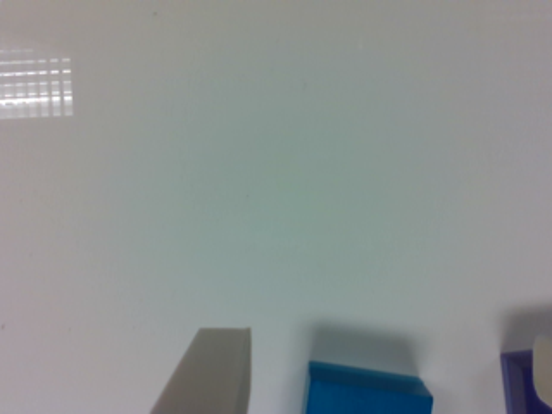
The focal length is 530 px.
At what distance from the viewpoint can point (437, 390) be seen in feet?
1.059

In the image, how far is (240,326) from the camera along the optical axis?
32.2cm

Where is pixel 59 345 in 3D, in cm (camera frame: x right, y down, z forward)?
(-13.2, 8.5, 32.3)

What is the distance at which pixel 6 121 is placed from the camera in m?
0.317

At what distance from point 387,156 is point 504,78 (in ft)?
0.267

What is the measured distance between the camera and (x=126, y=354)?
323 millimetres

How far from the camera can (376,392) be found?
0.292 metres

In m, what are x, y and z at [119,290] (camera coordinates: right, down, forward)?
(-0.095, 0.051, 0.321)

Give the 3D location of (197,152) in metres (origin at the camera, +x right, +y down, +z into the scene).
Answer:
(-0.048, -0.032, 0.317)

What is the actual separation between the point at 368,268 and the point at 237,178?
0.096 metres

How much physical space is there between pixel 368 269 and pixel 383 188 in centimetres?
5.0

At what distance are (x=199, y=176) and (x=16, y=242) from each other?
0.382 feet

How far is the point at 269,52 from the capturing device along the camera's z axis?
0.314 m

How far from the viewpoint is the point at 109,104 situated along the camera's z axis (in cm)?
31.6

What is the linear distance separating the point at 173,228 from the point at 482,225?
0.185m

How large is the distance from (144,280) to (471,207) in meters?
0.201

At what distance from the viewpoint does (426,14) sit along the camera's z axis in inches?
12.28

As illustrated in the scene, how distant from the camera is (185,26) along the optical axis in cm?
31.3
